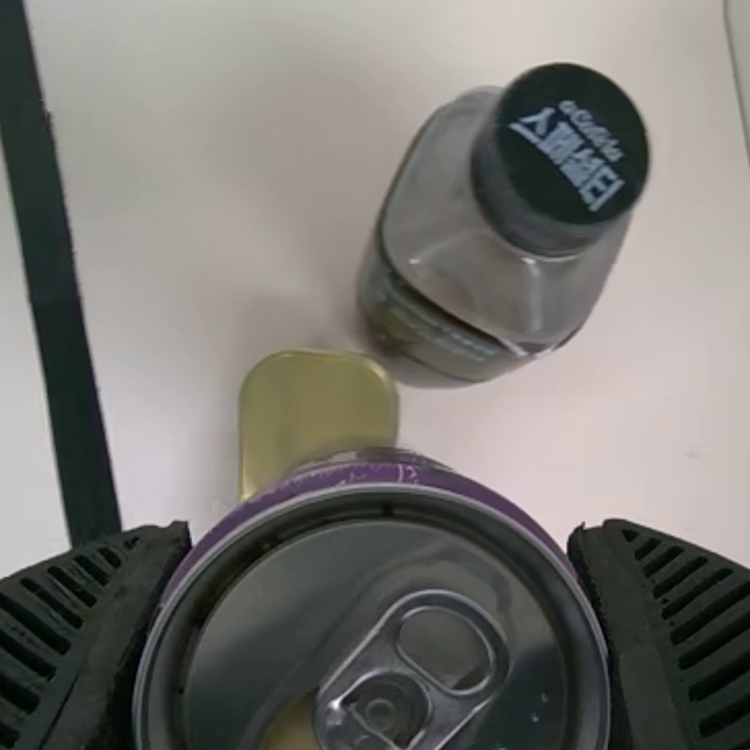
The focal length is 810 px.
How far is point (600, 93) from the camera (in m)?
0.183
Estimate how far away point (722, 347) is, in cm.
37.3
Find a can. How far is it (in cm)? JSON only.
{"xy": [371, 685], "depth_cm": 9.2}
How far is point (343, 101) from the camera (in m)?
0.336
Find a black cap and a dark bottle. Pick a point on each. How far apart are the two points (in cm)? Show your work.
Black cap: at (559, 159), depth ≈ 18.0 cm
Dark bottle: at (499, 231), depth ≈ 19.4 cm
Gap in the image plane ≈ 1.7 cm
Depth gap = 19.4 - 18.0 = 1.4 cm
Total distance = √(gap in the image plane² + depth gap²) = √(1.7² + 1.4²) = 2.2 cm
